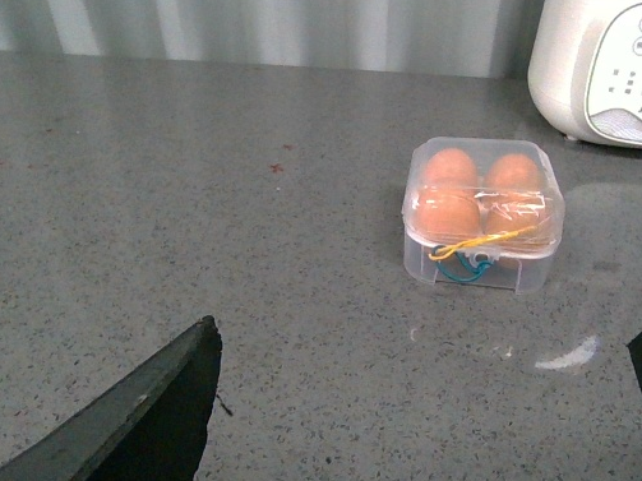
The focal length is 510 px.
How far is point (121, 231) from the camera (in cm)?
36.6
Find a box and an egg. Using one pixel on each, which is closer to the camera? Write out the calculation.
Box: at (484, 204), depth ~ 31.1 cm
Egg: at (449, 166), depth ~ 35.4 cm
Compare the depths: 31.1 < 35.4
Closer: box
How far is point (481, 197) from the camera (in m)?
0.314
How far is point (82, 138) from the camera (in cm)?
49.9
